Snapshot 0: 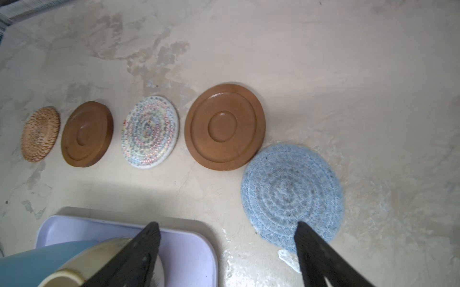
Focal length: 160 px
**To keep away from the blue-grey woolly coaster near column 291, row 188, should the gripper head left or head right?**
Left.

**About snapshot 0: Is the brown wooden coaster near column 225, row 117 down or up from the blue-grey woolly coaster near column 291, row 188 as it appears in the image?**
Up.

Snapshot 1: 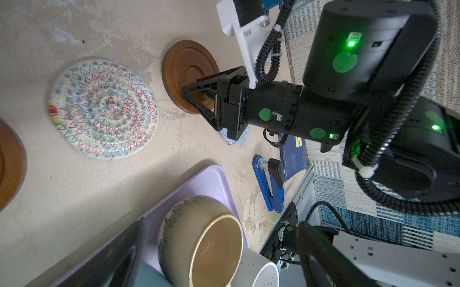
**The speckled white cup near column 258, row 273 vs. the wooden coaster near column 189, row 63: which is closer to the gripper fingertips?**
The speckled white cup.

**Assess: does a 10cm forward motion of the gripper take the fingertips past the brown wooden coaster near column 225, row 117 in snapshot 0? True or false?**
False.

